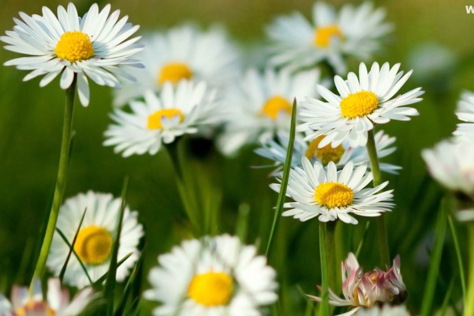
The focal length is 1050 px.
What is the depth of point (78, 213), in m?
0.22
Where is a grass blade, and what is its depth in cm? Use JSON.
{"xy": [283, 177], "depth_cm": 18.3}
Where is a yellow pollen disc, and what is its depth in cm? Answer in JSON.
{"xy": [211, 289], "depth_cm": 16.5}
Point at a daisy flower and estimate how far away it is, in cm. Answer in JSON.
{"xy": [326, 151], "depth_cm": 22.0}
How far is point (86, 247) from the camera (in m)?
0.21
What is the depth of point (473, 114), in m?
0.20
